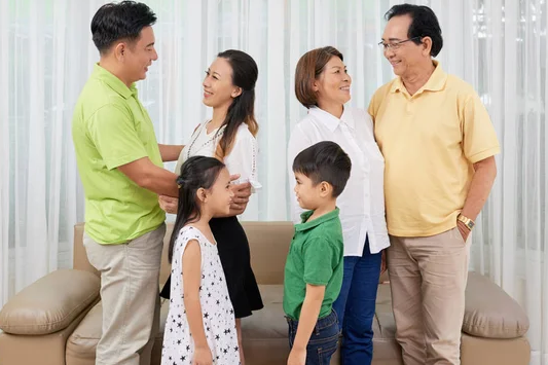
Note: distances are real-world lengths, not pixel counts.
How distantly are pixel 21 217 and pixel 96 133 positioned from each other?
151 cm

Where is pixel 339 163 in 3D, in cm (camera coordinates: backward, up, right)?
(-206, 6, 21)

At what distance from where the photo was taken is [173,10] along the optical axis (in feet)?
11.0

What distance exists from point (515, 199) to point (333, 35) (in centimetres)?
125

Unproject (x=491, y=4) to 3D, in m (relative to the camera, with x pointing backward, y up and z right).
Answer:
(-3.21, 0.89, 1.09)

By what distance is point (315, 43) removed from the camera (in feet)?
10.9

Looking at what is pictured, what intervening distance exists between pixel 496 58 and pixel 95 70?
202 cm

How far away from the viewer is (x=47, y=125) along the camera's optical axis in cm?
338

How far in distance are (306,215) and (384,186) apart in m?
0.40

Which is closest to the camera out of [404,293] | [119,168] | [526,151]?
[119,168]

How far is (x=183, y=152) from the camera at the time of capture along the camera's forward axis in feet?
7.81

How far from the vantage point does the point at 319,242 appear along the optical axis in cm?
200

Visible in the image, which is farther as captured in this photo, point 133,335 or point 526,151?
point 526,151

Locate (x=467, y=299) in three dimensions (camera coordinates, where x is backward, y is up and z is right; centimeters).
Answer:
(-276, -50, 83)

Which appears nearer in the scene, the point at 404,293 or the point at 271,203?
the point at 404,293

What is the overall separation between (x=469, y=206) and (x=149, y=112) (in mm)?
1757

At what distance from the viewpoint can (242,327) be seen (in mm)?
2637

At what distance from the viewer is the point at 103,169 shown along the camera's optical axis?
84.5 inches

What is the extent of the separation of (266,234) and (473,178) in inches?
45.3

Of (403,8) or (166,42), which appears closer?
(403,8)

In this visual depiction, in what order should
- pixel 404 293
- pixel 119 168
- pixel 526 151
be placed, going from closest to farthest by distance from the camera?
1. pixel 119 168
2. pixel 404 293
3. pixel 526 151

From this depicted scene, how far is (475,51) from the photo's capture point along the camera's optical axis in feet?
10.8

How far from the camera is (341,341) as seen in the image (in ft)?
8.45
